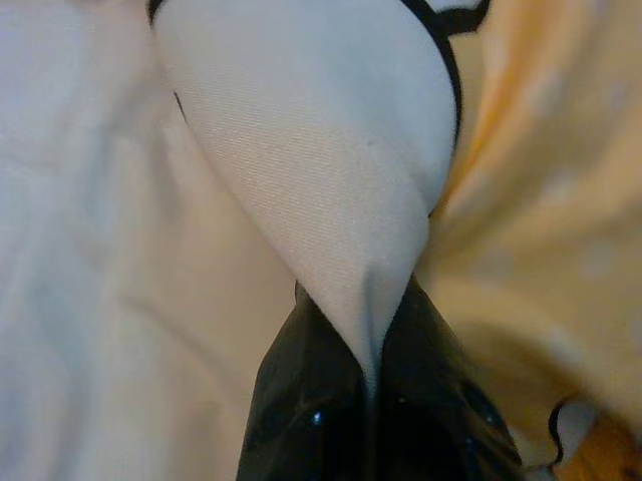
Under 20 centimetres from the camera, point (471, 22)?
yes
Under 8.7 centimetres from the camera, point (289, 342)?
yes
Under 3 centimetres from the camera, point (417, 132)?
no
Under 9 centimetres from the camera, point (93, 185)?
no
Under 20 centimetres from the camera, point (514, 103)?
yes
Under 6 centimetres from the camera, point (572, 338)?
no
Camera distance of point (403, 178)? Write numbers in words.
seven centimetres
